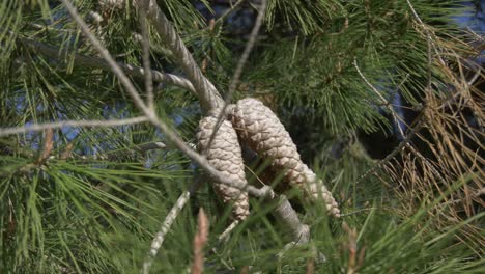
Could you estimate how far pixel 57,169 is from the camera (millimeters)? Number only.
601

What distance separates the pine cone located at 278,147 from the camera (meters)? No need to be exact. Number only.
0.68

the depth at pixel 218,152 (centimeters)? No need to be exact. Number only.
66

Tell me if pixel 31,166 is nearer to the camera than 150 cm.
Yes.

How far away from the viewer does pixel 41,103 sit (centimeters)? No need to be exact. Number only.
73

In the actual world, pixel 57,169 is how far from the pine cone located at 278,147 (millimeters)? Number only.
150

